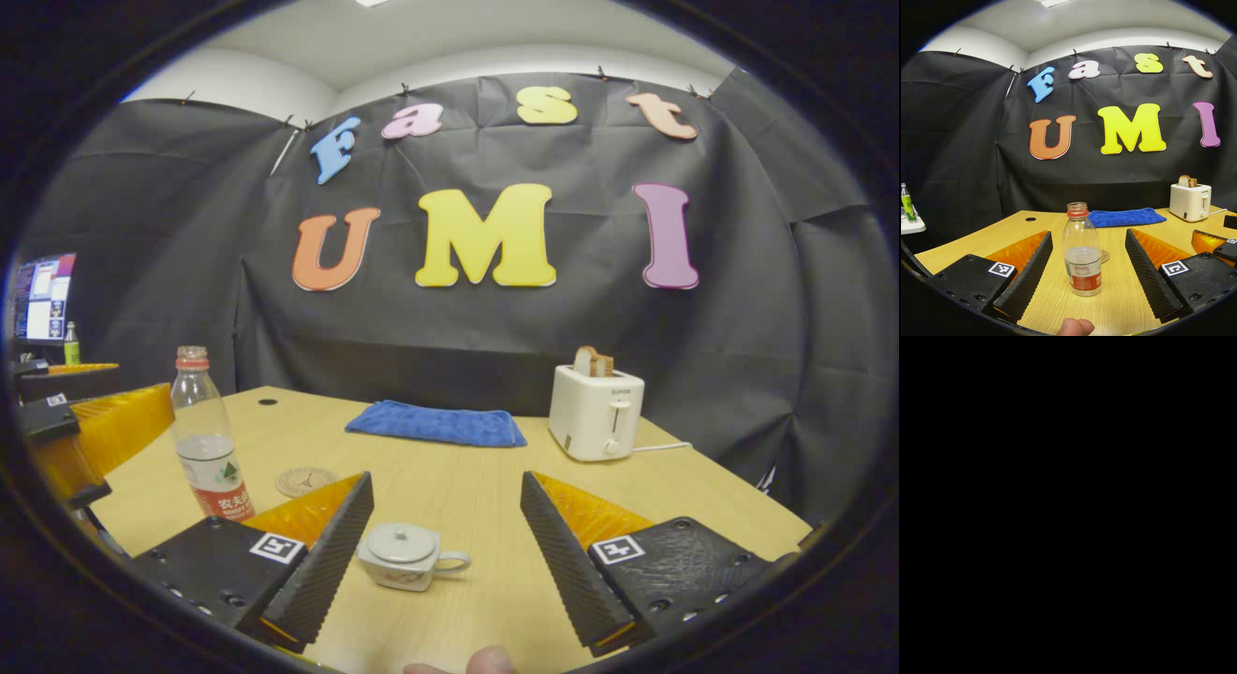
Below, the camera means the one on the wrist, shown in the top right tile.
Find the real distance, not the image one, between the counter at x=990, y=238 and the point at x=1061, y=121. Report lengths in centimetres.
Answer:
About 75.8 cm, straight-line.
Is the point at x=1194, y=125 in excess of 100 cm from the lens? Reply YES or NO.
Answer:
NO
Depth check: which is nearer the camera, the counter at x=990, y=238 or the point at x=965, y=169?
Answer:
The counter at x=990, y=238 is nearer the lens.
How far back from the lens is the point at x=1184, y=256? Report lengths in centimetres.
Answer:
Approximately 6.4 cm.
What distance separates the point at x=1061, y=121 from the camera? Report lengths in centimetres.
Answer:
It's about 82.6 cm away.
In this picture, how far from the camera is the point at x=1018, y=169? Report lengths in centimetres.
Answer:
It's 88.1 cm away.
